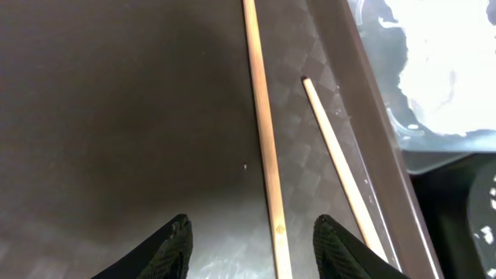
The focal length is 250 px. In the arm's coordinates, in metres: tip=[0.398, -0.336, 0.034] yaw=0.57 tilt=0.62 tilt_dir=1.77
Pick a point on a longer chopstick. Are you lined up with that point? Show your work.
Longer chopstick: pixel (263, 139)
Going straight down, the gripper lands at: (230, 213)
Error right in the image ≈ 0.017 m
Error up in the image ≈ 0.038 m
Image right, in the arm's axes = (cos(yaw), sin(yaw)) = (cos(0.57), sin(0.57)) = (0.842, 0.540)
Image up, in the arm's axes = (-sin(yaw), cos(yaw)) = (-0.540, 0.842)
Move = error right × image right + error up × image up = 0.017 × (0.842, 0.540) + 0.038 × (-0.540, 0.842) = (-0.006, 0.041) m
Target = tip + move = (0.398, -0.336) + (-0.006, 0.041) = (0.392, -0.295) m
Distance to move = √((-0.006)² + 0.041²) = 0.041 m
Lined up (within 0.02 m)? 0.041 ≥ 0.02, so no
